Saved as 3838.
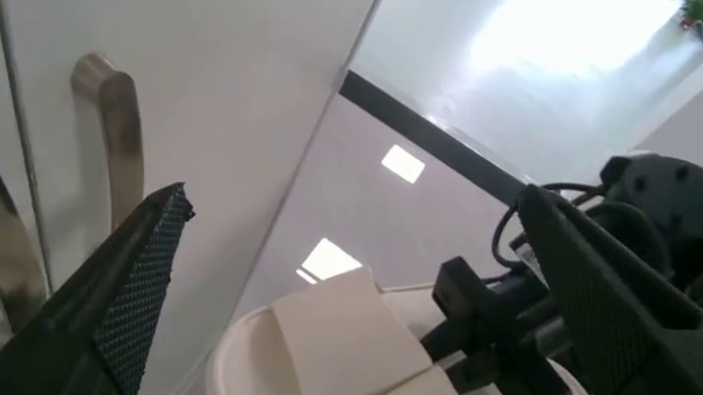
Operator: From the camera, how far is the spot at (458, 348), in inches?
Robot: 11.0 inches.
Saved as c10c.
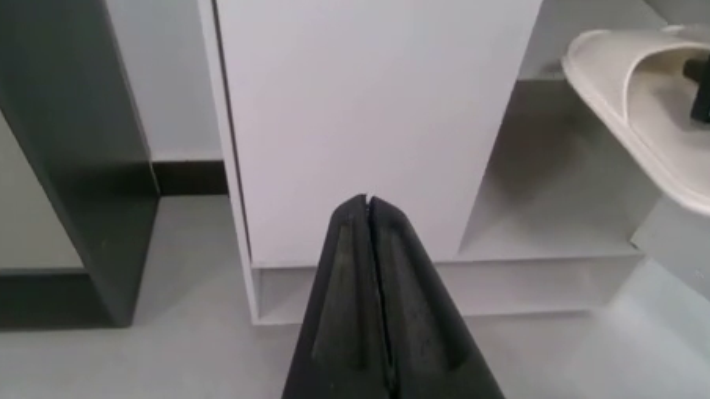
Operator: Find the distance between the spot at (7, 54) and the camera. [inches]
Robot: 13.1 inches.
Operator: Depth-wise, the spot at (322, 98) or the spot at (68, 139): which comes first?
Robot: The spot at (322, 98).
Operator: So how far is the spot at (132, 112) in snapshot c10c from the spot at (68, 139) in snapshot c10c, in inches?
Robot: 7.0 inches.
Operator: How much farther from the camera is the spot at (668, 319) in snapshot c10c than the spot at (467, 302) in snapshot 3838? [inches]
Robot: 13.1 inches.
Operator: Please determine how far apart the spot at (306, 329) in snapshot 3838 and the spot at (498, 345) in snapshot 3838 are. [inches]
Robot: 4.5 inches.
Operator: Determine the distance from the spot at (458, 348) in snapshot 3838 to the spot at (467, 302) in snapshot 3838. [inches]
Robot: 1.2 inches.
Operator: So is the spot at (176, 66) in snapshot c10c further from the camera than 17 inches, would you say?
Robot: Yes.
